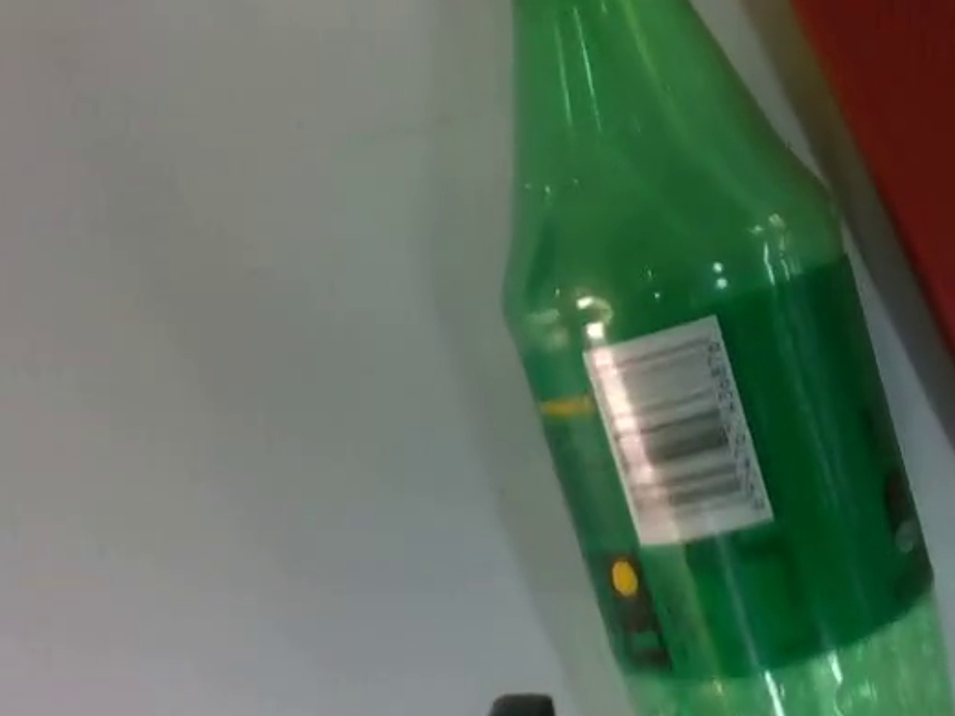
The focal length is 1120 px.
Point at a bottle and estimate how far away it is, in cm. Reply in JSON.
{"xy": [681, 304], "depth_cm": 17.4}
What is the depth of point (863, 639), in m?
0.19
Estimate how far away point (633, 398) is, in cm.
17.8
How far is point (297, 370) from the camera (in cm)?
22.2
